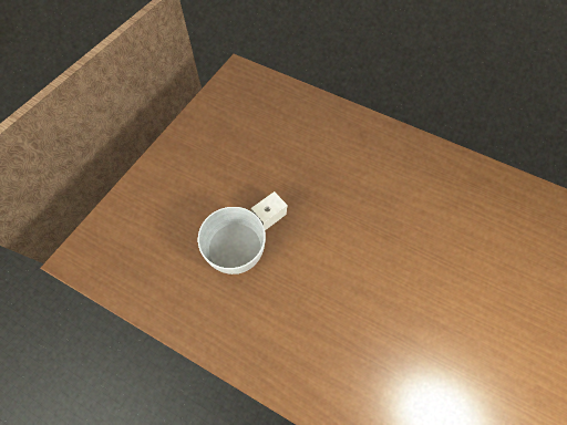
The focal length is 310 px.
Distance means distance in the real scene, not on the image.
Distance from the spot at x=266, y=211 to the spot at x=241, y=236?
about 7.7 centimeters
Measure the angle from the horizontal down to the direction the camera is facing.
about 64°
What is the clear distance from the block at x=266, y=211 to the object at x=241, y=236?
about 0.7 centimeters
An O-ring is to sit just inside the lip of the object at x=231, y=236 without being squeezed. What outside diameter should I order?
about 12.1 centimeters
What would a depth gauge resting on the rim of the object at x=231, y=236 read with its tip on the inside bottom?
about 6.5 centimeters
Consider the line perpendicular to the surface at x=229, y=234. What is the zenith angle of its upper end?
about 0°
